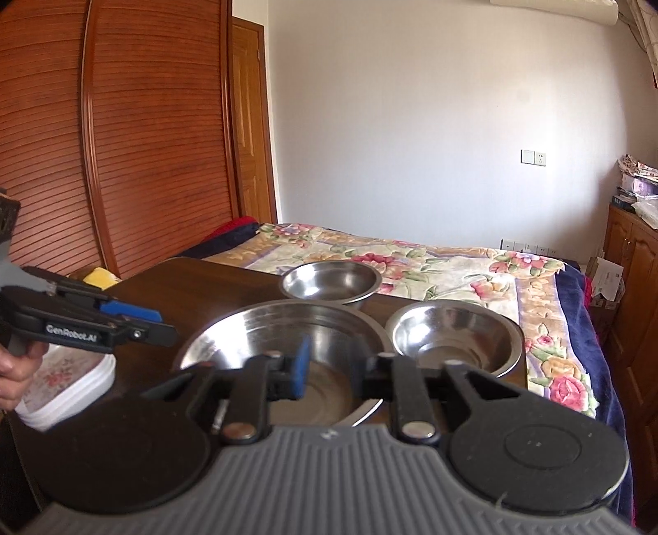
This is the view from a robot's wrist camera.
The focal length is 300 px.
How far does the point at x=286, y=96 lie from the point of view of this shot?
I'd say 2105 millimetres.

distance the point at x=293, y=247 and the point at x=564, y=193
~1663 millimetres

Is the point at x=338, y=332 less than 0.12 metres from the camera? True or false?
false

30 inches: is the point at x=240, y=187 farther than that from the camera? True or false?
true

